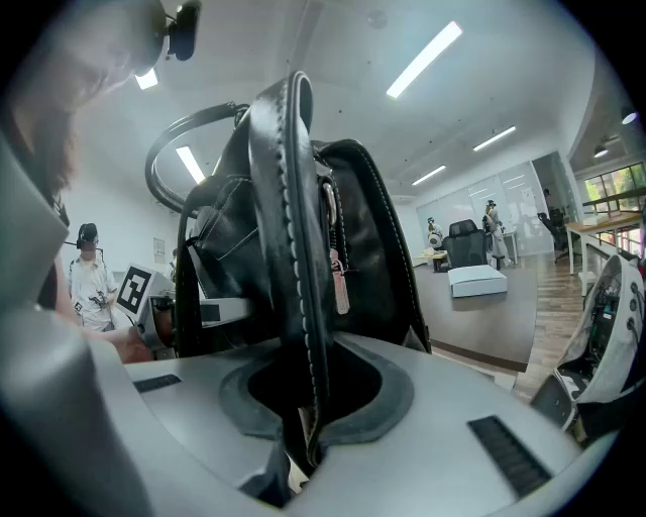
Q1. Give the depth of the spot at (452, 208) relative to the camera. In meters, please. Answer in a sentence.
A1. Looking through the camera, the spot at (452, 208) is about 4.250 m away.

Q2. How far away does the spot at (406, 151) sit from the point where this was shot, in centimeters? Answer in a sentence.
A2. From the viewpoint of this photo, the spot at (406, 151) is 390.4 cm away.

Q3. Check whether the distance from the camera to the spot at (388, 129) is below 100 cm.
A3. no

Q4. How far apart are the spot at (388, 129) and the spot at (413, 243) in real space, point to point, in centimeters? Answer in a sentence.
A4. The segment joining the spot at (388, 129) and the spot at (413, 243) has a length of 409.4 cm.

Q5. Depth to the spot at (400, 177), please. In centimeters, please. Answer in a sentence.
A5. The spot at (400, 177) lies at roughly 527.9 cm from the camera.

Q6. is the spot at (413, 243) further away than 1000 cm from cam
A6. no

